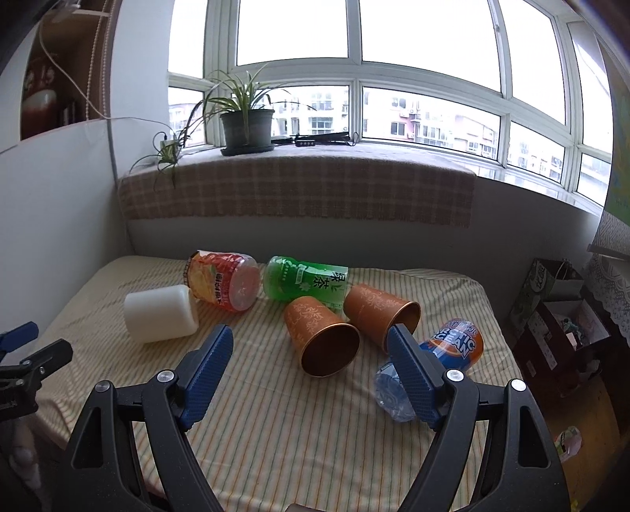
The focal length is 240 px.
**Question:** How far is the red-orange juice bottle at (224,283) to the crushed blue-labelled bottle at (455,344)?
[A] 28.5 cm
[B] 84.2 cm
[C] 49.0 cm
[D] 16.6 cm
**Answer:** A

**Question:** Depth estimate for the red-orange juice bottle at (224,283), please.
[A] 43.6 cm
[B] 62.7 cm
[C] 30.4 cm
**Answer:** C

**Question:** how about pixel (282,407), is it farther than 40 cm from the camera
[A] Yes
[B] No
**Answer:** B

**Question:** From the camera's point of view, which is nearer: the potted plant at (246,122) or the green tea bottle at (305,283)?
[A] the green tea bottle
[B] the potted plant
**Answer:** A

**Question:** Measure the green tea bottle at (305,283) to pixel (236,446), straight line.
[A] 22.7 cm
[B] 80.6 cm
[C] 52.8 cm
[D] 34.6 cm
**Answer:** A

